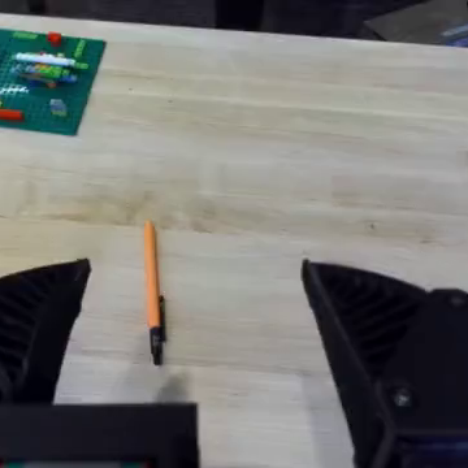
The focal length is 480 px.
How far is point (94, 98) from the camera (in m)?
0.580
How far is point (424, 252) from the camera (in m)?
0.488
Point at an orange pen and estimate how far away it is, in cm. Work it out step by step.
Pixel: (155, 304)
Edge pixels: (152, 222), (158, 364)
Size in pixels = √((158 - 152)² + (364 - 222)²) = 142 px
Real size ≈ 14.3 cm
Depth = focal length × real size / size in pixels = 480 × 14.3 / 142 = 48.3 cm
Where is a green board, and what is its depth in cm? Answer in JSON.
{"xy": [25, 96], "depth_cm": 57.3}
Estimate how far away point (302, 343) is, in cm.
43.9
